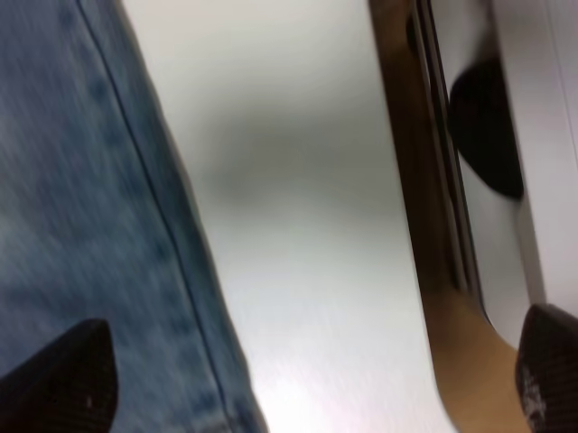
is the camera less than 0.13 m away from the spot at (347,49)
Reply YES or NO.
NO.
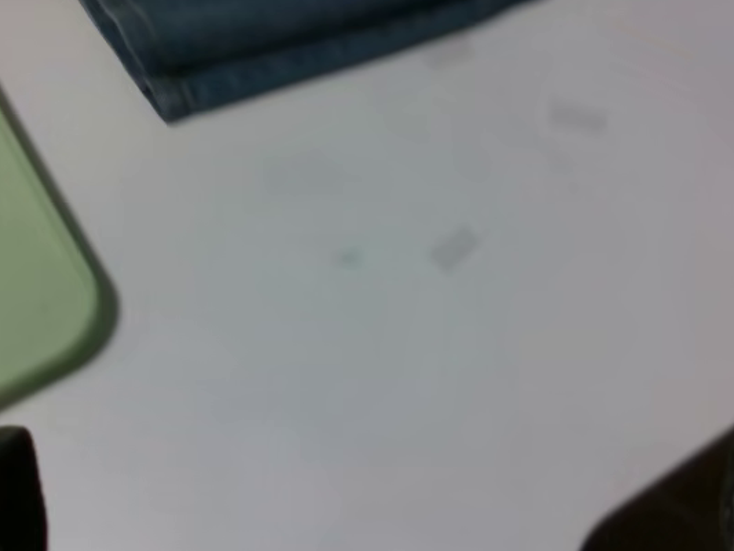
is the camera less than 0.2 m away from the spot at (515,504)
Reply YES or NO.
NO.
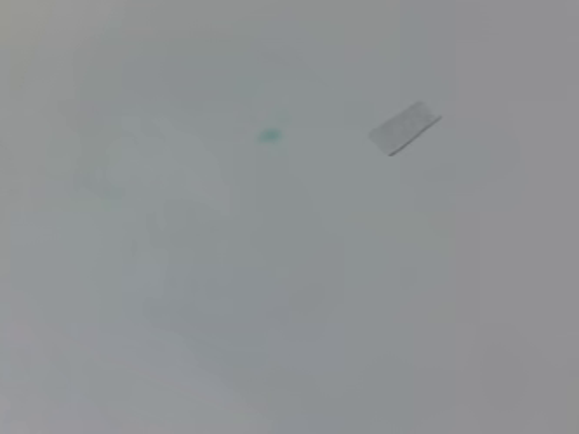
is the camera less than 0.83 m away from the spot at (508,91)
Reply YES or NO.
YES.
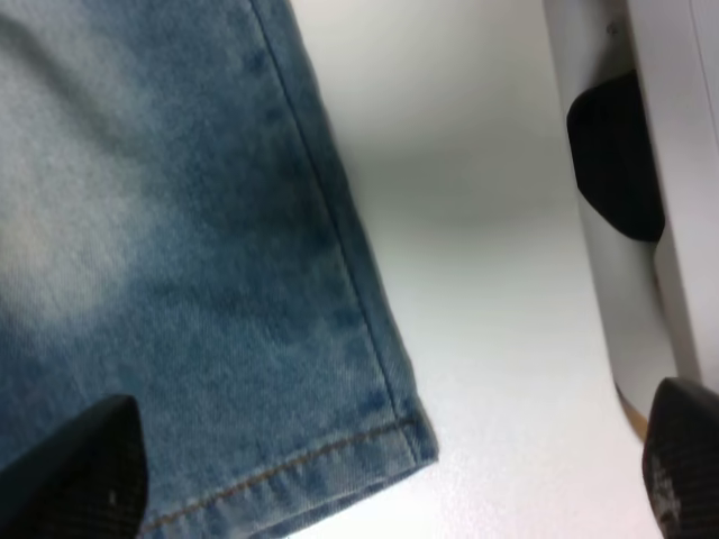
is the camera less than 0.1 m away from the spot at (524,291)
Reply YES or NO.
NO.
